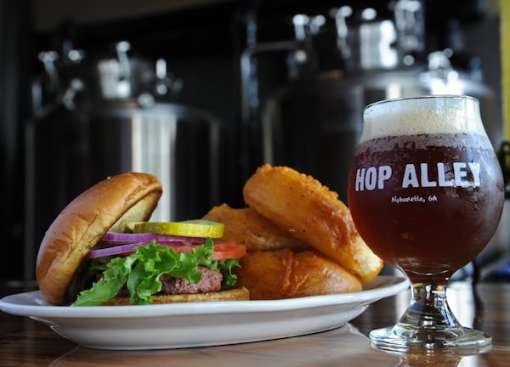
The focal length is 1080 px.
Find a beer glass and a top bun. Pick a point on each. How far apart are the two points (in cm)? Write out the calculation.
Beer glass: at (426, 206), depth ≈ 64.7 cm
Top bun: at (92, 227), depth ≈ 72.9 cm
Gap in the image plane ≈ 21.4 cm
Depth gap = 72.9 - 64.7 = 8.2 cm
Straight-line distance = √(gap in the image plane² + depth gap²) = √(21.4² + 8.2²) = 22.9 cm
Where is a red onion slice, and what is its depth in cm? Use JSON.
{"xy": [147, 238], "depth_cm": 72.4}
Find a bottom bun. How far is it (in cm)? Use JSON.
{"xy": [188, 297], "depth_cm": 70.2}
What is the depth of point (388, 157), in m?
0.66
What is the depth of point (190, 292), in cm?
70.9
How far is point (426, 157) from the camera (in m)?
0.65
